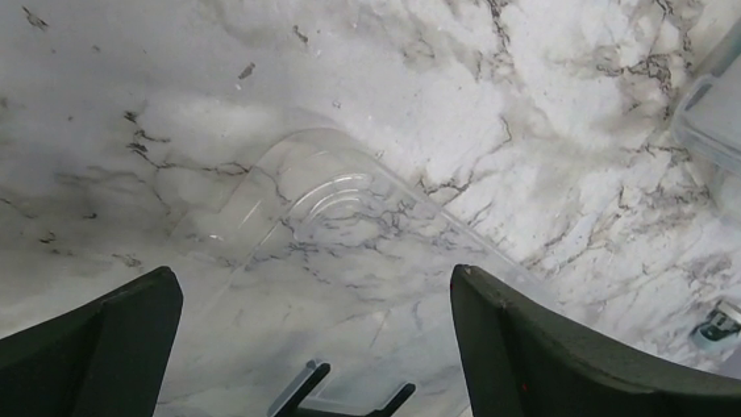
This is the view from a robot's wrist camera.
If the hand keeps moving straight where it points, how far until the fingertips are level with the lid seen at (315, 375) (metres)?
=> 0.023 m
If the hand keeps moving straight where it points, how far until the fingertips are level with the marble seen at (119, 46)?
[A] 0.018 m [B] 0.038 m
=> B
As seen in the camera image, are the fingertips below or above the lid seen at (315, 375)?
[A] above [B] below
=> A
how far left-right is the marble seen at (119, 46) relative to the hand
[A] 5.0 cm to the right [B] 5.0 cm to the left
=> B
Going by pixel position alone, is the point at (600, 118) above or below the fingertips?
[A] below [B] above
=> B
